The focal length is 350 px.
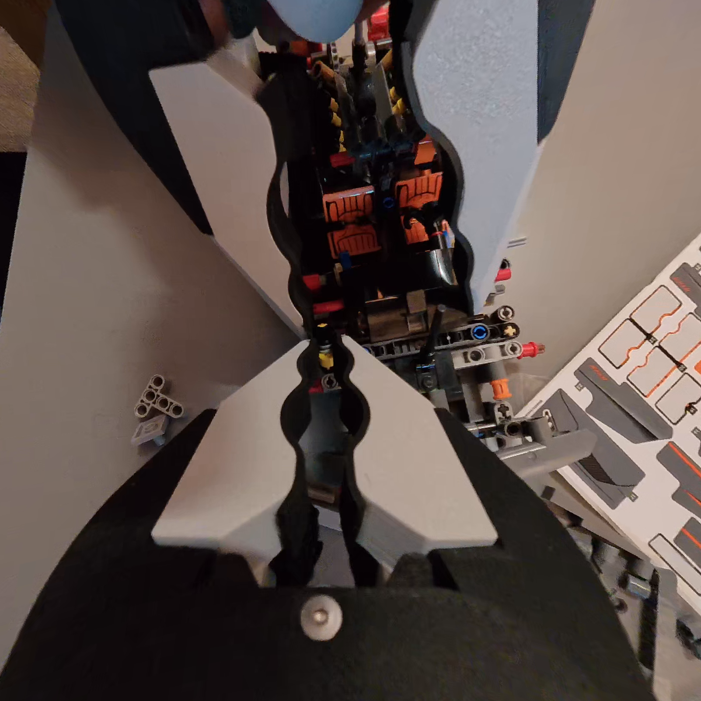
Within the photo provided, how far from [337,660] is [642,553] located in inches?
7.28

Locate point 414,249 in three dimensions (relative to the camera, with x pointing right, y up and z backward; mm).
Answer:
(27, 43, -158)

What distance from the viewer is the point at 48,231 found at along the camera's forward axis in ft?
0.625

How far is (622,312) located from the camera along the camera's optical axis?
188mm

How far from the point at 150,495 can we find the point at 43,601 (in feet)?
0.070

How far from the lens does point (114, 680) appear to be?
1.52 inches

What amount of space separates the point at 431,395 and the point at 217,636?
0.125 m

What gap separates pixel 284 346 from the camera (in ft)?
0.598

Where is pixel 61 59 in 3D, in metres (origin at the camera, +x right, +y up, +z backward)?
(-0.174, 0.173, -0.211)

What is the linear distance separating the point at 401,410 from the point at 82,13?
0.109 m

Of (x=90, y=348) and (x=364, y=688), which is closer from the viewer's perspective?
(x=364, y=688)

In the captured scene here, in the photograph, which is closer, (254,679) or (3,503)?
(254,679)

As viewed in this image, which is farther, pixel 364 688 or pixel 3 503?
pixel 3 503

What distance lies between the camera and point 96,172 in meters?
0.198

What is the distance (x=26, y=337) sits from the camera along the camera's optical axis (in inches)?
7.06

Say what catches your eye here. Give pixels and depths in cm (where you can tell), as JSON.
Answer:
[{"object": "small yellow pin", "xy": [326, 360]}, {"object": "sticker sheet", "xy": [655, 385], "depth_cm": 18.1}, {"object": "car", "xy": [378, 226], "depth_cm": 16.4}]

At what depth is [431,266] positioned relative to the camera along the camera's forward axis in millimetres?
150

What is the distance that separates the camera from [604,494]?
171 millimetres
